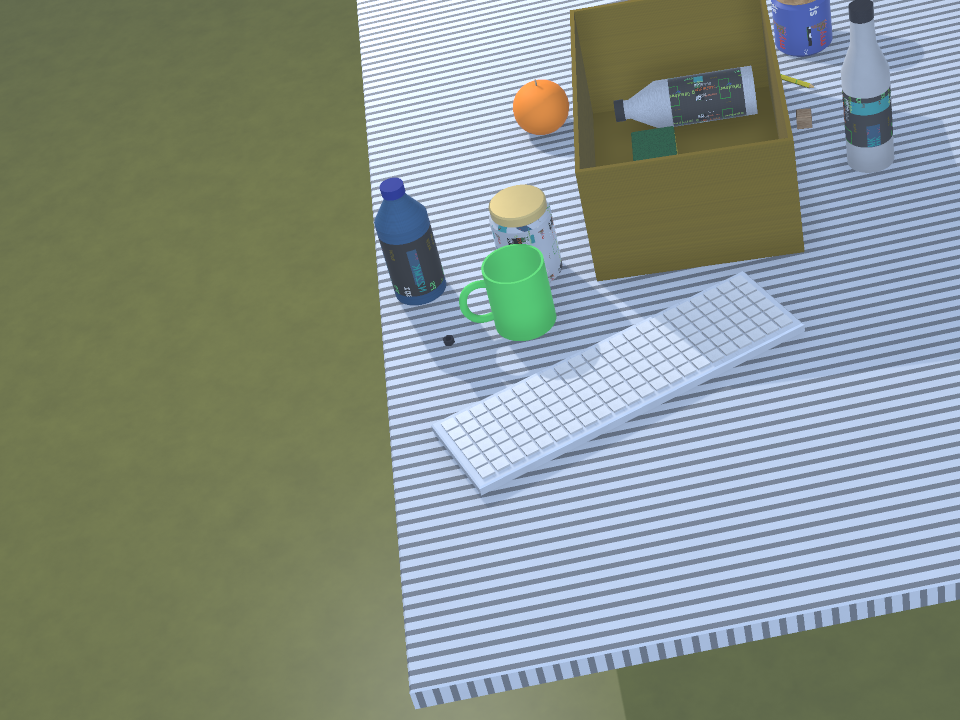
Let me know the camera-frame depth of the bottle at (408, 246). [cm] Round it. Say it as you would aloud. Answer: two hundred seventeen centimetres
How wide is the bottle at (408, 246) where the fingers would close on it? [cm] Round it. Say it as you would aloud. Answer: seven centimetres
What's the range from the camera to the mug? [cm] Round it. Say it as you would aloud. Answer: two hundred nine centimetres
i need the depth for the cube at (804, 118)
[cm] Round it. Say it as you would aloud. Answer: two hundred thirty-four centimetres
